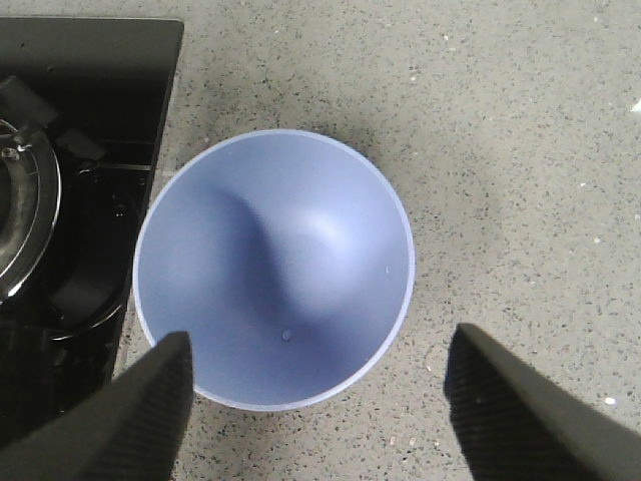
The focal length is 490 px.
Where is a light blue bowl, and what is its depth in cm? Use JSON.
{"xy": [274, 250], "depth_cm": 32.3}
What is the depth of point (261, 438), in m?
0.302
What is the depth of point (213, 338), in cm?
28.1
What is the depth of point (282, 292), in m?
0.318
